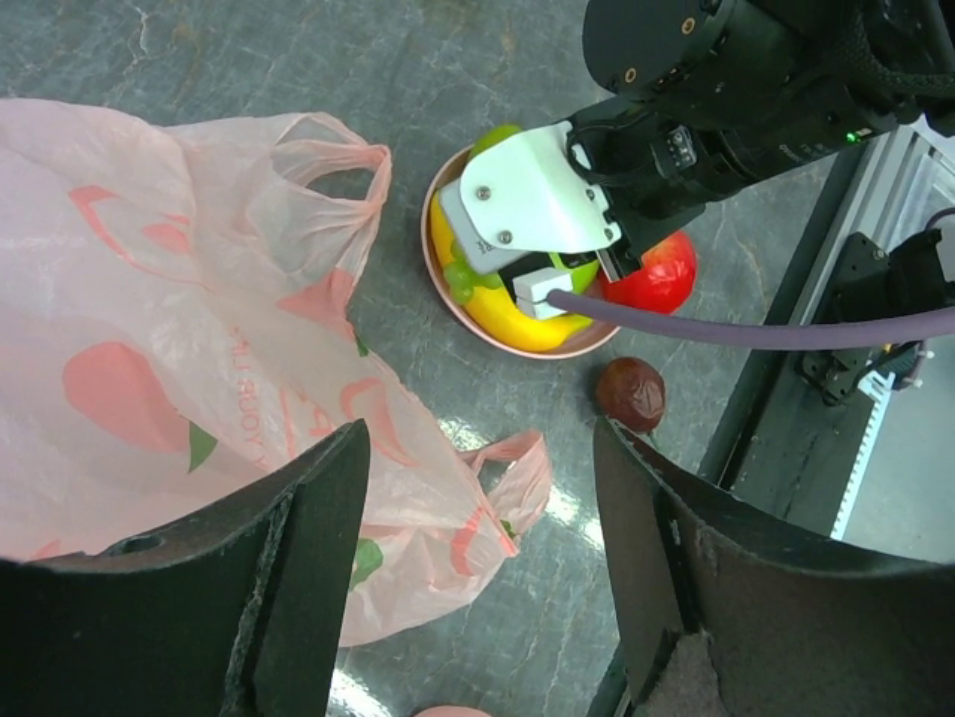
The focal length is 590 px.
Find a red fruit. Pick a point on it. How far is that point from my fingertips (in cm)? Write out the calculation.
Where the fingertips would meet: pixel (479, 434), depth ≈ 14.9 cm
Red fruit: pixel (631, 389), depth ≈ 45.9 cm
Ahead = object depth - fingertip depth = 45.9 - 14.9 = 31.0 cm
Right of the fingertips ≈ 11.6 cm
Down from the fingertips ≈ 0.3 cm
Total distance = sqrt(ahead^2 + right^2 + down^2) = sqrt(31.0^2 + 11.6^2 + 0.3^2) = 33.1 cm
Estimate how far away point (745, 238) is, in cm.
60.2
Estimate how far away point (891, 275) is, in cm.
54.1
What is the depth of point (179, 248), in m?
0.278
